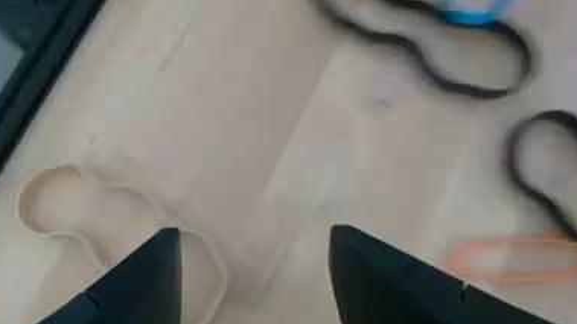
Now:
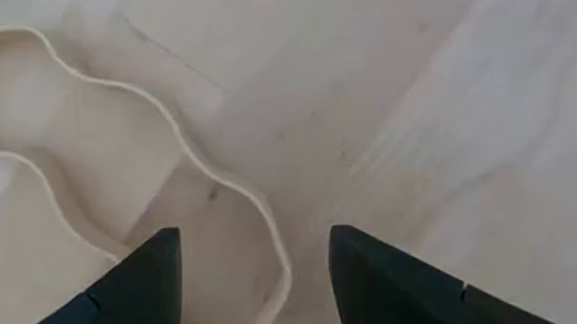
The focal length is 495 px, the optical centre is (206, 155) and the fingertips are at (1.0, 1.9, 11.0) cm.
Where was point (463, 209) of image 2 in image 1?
[308, 234]
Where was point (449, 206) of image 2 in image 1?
[301, 233]
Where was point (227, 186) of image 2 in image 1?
[188, 232]
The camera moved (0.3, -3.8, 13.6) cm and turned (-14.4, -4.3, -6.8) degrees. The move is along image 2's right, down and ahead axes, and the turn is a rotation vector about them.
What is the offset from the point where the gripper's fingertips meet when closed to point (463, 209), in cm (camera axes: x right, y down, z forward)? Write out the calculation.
In image 1: (308, 234)
Lens distortion: small
Without the rotation = (308, 234) rotated by (14.4, 4.3, 6.8) degrees = (343, 123)
Disparity in x = 343 - 463 = -120 px
Pixels from centre = 343 - 206 = 137 px
Depth = (focal length * move right - pixels from centre * move ahead) / disparity = (495 * 0.3 - 137 * 13.6) / (-120) = (148.5 - 1863.2) / (-120) = -1714.7 / (-120) = 14.3 cm
Right of the camera = (x - centre x) * depth / focal length = (463 - 206) * 14.3 / 495 = 7.4 cm
Down from the camera = (y - centre y) * depth / focal length = (209 - 155) * 14.3 / 495 = 1.6 cm
From the fingertips = (right, down, depth) - fingertips = (7.4, 1.6, 14.3) - (1.0, 1.9, 11.0) = (6.4, -0.3, 3.3) cm
Would closing now pinch that exact spot? no
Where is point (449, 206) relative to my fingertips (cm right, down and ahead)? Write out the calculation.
In image 1: (301, 233)
Lens distortion: small
Without the rotation = (301, 233) rotated by (14.4, 4.3, 6.8) degrees = (336, 121)
Disparity in x = 336 - 449 = -113 px
Pixels from centre = 336 - 206 = 130 px
Depth = (focal length * move right - pixels from centre * move ahead) / disparity = (495 * 0.3 - 130 * 13.6) / (-113) = (148.5 - 1768) / (-113) = -1619.5 / (-113) = 14.3 cm
Right of the camera = (x - centre x) * depth / focal length = (449 - 206) * 14.3 / 495 = 7.0 cm
Down from the camera = (y - centre y) * depth / focal length = (206 - 155) * 14.3 / 495 = 1.5 cm
From the fingertips = (right, down, depth) - fingertips = (7.0, 1.5, 14.3) - (1.0, 1.9, 11.0) = (6.0, -0.4, 3.3) cm
Would closing now pinch that exact spot? no
